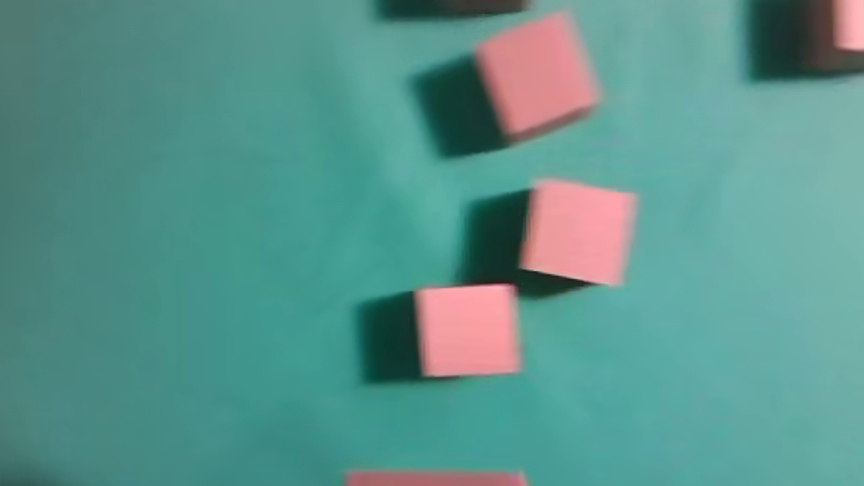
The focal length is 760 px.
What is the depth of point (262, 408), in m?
0.289
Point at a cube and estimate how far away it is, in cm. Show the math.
Position in the image: (536, 70)
Edge pixels: (518, 25), (557, 126)
Apparent size = sqrt((557 - 518)^2 + (126 - 25)^2) = 108 px
True size: about 3.3 cm
Distance from the camera = focal length * true size / apparent size = 760 * 3.3 / 108 = 23.2 cm
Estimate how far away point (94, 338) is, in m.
0.291
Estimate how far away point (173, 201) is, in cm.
28.4
